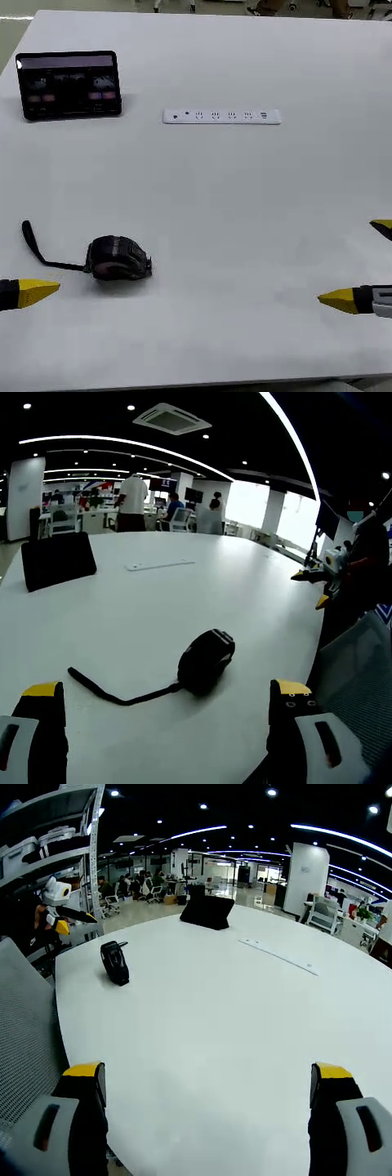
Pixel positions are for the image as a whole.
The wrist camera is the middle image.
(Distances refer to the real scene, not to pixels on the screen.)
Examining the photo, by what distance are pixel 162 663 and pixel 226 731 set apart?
0.489ft

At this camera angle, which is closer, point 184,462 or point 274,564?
point 274,564

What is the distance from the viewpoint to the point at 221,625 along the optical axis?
1.272 feet

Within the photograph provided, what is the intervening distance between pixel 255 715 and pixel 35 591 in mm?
564

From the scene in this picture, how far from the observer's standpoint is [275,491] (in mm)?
5039

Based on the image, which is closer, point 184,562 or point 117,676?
point 117,676

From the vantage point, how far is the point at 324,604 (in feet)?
1.340

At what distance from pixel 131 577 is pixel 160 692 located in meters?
0.367

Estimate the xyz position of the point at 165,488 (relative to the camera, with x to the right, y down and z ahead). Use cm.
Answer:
(-70.9, -255.9, 388.3)

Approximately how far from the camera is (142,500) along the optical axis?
2646 millimetres

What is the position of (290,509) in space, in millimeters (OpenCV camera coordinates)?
(3313, -2706, 4854)

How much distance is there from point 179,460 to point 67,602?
21.412 ft

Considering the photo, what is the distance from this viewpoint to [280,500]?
5.003 meters

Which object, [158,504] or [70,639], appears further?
[158,504]

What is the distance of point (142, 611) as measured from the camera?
36.5 centimetres

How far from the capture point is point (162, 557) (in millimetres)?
718

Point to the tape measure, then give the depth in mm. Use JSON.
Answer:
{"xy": [205, 658], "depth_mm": 207}

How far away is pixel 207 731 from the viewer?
171 millimetres
